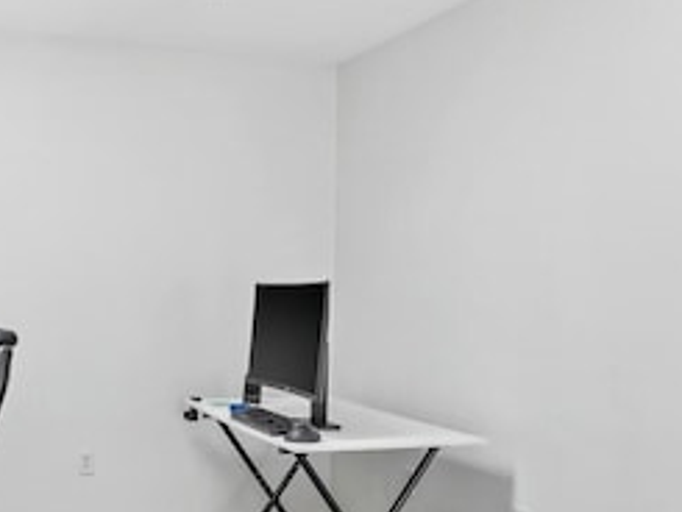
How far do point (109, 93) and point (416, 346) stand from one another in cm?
184

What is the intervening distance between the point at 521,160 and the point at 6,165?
7.27 feet

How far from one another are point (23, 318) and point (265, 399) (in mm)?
1246

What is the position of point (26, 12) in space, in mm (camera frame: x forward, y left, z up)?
(3563, 1321, 1021)

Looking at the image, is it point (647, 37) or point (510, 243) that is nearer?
point (647, 37)

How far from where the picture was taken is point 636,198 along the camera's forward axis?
2878 mm

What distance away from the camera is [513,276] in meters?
3.36

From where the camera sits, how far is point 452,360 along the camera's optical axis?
368cm

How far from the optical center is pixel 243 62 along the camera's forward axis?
174 inches

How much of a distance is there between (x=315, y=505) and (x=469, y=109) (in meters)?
2.15

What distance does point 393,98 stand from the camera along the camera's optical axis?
164 inches

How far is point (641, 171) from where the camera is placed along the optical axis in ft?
9.40

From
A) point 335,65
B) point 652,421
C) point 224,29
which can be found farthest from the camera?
point 335,65

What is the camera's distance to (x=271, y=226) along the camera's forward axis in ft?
14.7

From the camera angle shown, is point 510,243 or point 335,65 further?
point 335,65

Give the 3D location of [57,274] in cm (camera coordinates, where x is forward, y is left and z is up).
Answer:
(394, 133, -8)

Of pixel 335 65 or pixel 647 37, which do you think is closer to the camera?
pixel 647 37

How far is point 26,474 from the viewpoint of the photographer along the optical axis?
3.83 metres

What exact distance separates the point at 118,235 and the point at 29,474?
1.20 meters

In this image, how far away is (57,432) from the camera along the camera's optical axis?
3903 millimetres

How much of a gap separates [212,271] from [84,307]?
0.67m

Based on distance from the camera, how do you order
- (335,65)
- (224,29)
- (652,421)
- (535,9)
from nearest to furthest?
1. (652,421)
2. (535,9)
3. (224,29)
4. (335,65)

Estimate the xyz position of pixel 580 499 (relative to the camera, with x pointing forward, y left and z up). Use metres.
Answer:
(3.02, -0.76, -0.80)
